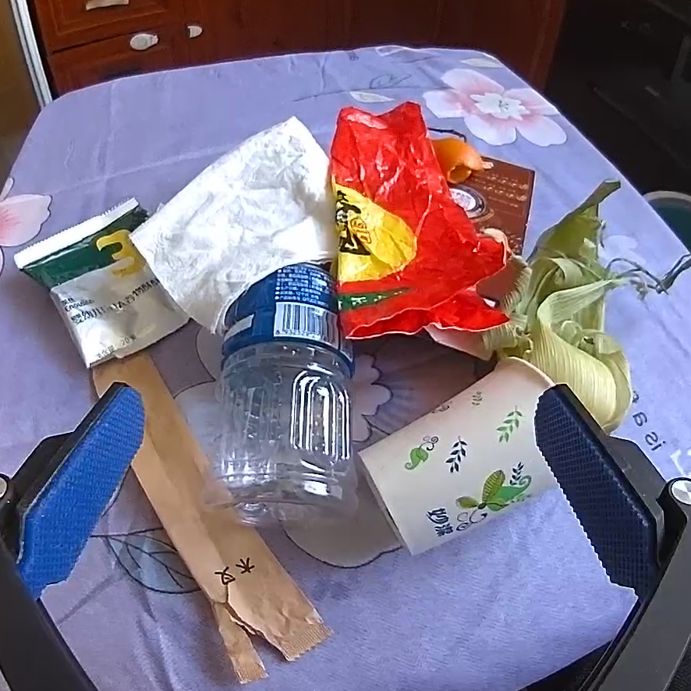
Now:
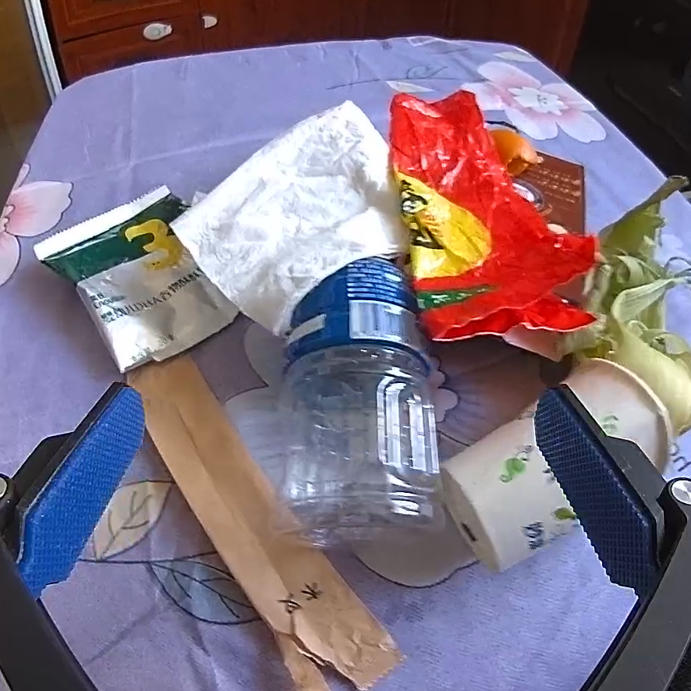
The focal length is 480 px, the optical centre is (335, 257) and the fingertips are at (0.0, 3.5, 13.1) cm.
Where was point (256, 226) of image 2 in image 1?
[204, 236]
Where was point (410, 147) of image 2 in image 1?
[350, 158]
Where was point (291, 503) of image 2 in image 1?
[217, 479]
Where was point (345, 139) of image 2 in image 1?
[288, 154]
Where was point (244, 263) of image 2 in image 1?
[192, 269]
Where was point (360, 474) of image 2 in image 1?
[274, 456]
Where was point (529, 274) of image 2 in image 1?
[445, 277]
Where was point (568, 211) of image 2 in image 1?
[509, 216]
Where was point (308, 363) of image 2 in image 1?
[239, 357]
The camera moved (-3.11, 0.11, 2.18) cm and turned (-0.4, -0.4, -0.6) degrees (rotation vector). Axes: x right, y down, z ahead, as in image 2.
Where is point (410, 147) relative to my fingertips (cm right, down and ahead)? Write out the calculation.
In image 1: (350, 158)
Lens distortion: small
Without the rotation = (350, 158) rotated by (0.4, 0.4, 0.6) degrees = (354, 155)
Shift in x = 354 - 410 = -56 px
Pixels from centre = 354 - 335 = 19 px
Depth = (focal length * move right - pixels from centre * move ahead) / shift = (480 * (-3.11) - 19 * 2.18) / (-56) = (-1492.8 - 41.42) / (-56) = -1534.22 / (-56) = 27.4 cm
Right of the camera ~ 4.4 cm
Down from the camera ~ -6.4 cm
Offset = (right, down, depth) - fingertips = (4.4, -6.4, 27.4) - (0.0, 3.5, 13.1) = (4.4, -9.9, 14.3) cm
If I closed now, would that point be between the fingertips? no
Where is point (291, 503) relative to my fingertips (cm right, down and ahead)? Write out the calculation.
In image 1: (217, 479)
Lens distortion: too large to triangulate
Depth ~ 16.1 cm
Right of the camera ~ -1.6 cm
Down from the camera ~ 9.1 cm
Offset = (right, down, depth) - fingertips = (-1.6, 9.1, 16.1) - (0.0, 3.5, 13.1) = (-1.6, 5.6, 3.0) cm
If I closed now, would that point be between the fingertips? no
